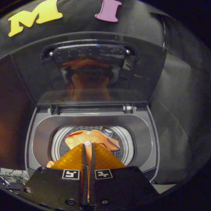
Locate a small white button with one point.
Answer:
[87,143]

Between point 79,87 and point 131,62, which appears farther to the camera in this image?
point 79,87

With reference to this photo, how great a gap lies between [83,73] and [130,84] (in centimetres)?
11.7

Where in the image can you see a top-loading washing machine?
(92, 128)

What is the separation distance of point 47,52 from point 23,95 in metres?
0.183

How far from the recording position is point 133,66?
188 mm

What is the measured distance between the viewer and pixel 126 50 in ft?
0.511

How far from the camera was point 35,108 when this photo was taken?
0.807ft

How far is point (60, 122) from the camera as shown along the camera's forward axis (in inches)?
10.67

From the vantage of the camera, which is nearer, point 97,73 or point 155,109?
point 97,73

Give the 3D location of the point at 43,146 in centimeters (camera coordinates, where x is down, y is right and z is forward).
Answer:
(15.1, -18.7, 22.2)

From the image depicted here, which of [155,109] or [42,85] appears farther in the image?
[155,109]

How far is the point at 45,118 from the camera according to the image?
0.238 m

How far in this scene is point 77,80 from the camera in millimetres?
202

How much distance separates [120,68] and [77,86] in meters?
0.111

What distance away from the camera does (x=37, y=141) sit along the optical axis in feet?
0.677

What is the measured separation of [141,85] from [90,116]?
17.2 centimetres

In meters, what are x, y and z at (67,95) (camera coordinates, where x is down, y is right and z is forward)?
(-0.030, -0.098, 0.233)

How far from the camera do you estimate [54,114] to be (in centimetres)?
25.4
